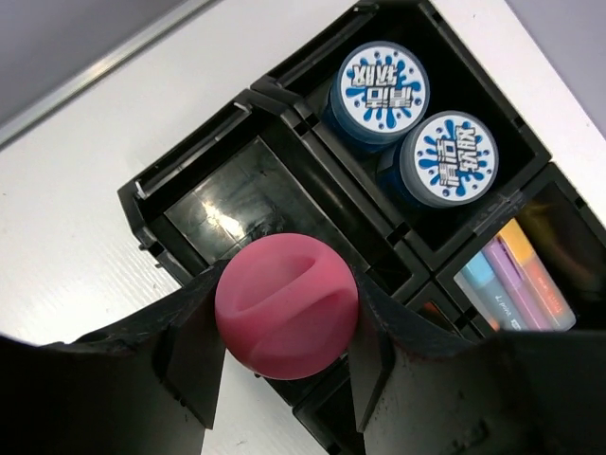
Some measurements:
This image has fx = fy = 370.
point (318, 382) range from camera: 8.8 inches.
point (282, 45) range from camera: 12.2 inches.
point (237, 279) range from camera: 4.7 inches.
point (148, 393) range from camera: 2.7 inches.
